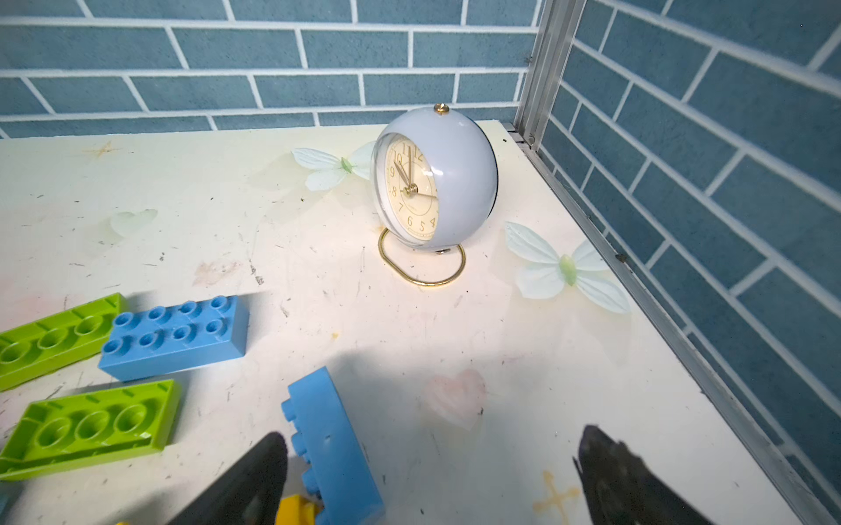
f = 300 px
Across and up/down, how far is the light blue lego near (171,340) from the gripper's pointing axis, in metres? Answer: 0.145 metres left, 0.020 metres down.
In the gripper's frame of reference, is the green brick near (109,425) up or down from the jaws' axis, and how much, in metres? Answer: 0.042 metres down.
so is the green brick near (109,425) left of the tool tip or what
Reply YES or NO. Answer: YES.
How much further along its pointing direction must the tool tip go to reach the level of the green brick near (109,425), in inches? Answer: Roughly 1.6 inches.
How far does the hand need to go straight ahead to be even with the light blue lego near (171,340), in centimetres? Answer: Approximately 7.5 centimetres.
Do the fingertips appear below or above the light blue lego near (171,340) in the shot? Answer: Below.
